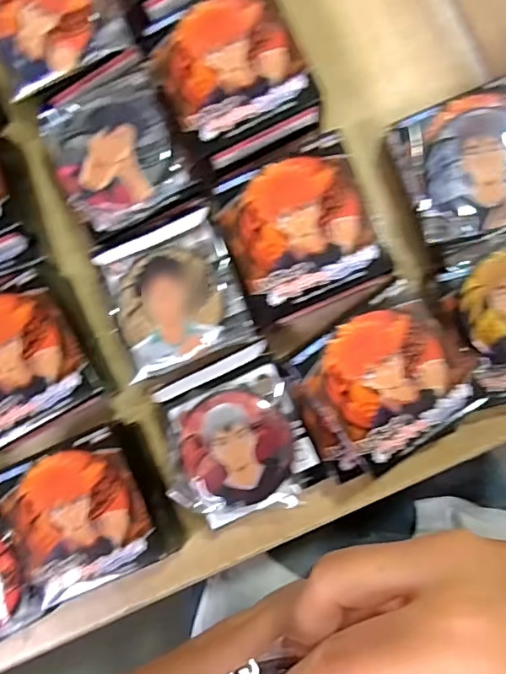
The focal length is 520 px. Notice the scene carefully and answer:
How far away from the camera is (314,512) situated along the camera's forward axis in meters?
0.27

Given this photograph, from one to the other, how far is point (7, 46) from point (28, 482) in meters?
0.22

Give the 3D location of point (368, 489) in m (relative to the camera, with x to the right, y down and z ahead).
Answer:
(0.063, 0.083, 0.269)

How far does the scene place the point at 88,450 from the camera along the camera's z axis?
24.6cm

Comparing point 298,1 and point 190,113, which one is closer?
point 190,113

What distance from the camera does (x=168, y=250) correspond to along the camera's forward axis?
10.70 inches

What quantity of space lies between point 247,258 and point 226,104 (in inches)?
2.87

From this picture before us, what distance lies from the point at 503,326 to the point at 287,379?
0.10m

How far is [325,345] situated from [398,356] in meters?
0.03

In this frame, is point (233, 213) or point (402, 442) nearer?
point (402, 442)

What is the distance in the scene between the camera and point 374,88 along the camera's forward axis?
0.957 ft

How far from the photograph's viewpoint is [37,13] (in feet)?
0.94

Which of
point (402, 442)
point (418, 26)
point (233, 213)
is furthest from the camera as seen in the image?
point (418, 26)

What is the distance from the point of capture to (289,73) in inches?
10.10

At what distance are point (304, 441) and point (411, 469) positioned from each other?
64mm

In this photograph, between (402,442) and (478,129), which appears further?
(478,129)

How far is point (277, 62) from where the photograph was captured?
25.7 cm

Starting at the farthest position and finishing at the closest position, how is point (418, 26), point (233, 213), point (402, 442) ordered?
point (418, 26) → point (233, 213) → point (402, 442)

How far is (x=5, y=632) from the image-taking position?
0.26m

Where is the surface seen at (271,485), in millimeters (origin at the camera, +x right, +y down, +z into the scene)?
(9, 73, 247)

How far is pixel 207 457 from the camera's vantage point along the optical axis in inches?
9.72

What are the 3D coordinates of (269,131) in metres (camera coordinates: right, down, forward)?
(0.009, -0.097, 0.261)

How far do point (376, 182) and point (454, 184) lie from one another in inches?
1.84
